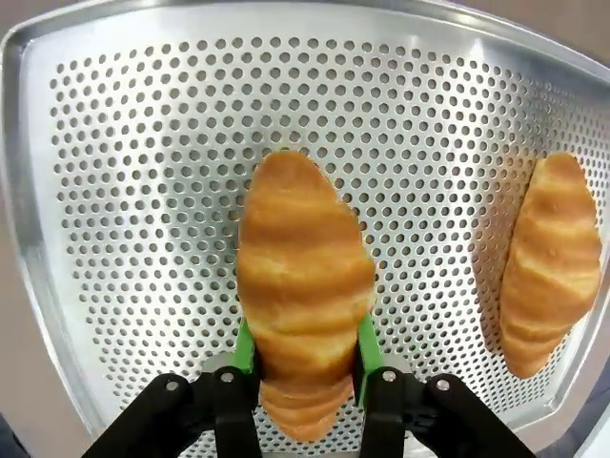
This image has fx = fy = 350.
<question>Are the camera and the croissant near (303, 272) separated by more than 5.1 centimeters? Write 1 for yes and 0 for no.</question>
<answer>1</answer>
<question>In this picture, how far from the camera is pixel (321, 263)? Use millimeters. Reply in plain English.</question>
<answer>Pixel (321, 263) sits 119 millimeters from the camera.</answer>
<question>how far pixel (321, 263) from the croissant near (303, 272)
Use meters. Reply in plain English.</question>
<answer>The Euclidean distance from pixel (321, 263) to the croissant near (303, 272) measures 0.007 meters.</answer>
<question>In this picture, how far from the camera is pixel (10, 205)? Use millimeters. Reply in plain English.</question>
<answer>Pixel (10, 205) sits 131 millimeters from the camera.</answer>
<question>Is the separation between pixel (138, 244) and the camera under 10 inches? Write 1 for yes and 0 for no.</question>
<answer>1</answer>
